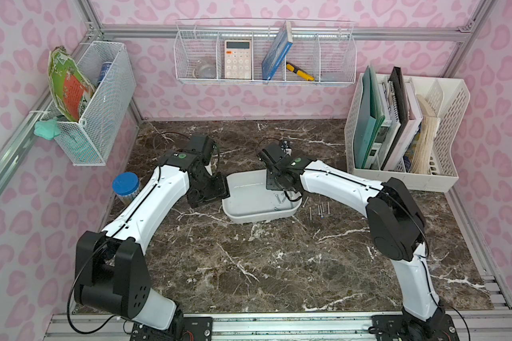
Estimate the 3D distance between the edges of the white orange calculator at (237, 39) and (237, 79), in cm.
12.5
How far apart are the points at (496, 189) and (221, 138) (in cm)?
93.2
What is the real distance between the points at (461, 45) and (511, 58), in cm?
18.0
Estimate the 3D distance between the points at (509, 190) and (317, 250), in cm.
57.8
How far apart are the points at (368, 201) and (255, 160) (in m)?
0.601
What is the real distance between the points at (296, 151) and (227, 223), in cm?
37.2
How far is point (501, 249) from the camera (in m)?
0.890
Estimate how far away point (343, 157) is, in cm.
110.5
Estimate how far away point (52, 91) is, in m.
0.664
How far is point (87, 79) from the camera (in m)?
0.834
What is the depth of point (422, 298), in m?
0.607
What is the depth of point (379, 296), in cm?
80.6
